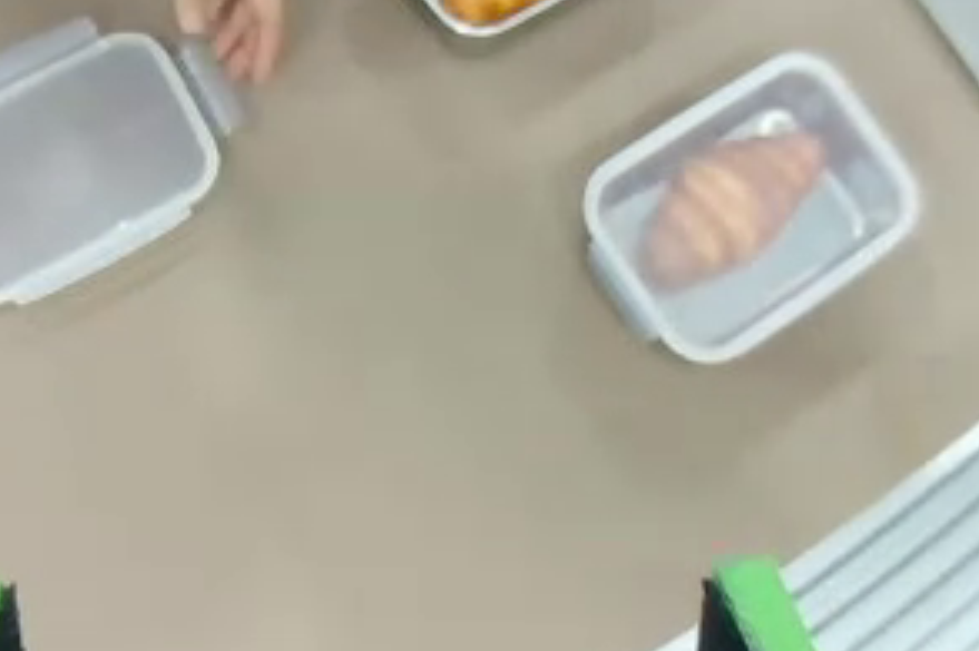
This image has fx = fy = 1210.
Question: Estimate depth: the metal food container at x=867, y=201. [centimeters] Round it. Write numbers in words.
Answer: Seventy-two centimetres.

